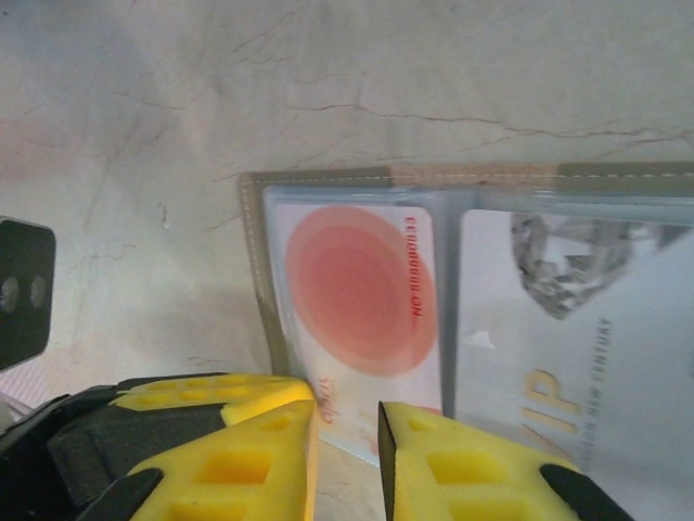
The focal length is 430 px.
### How far apart, point to point, are point column 668, row 426 and point column 371, row 397? Measure in cm. Tell me briefly.
Looks like 7.5 centimeters.

### Length of the straight line joining point column 203, row 208 and point column 639, row 274? Measure in cm. Tell me briefly.
About 15.4 centimeters.

### How far into the scene is point column 553, row 444, counting from the camera? Measure in cm. Tell me briefly.
Estimated at 10.3 centimeters.

### Kindly provide the distance between point column 553, row 444 and point column 648, row 25. Measure in cm. Tell me briefly.
Around 9.3 centimeters, point to point.

### Where along the depth axis is point column 53, row 58, counting from the camera? Measure in cm. Answer in a sentence.
I'd say 23.0 centimeters.

### Let me know whether point column 639, row 274 is farther from the camera than 4 centimeters. Yes or no?
Yes

### Need depth of point column 203, row 208 from the camera. Measure in cm. Tell me briefly.
18.1 centimeters, roughly.

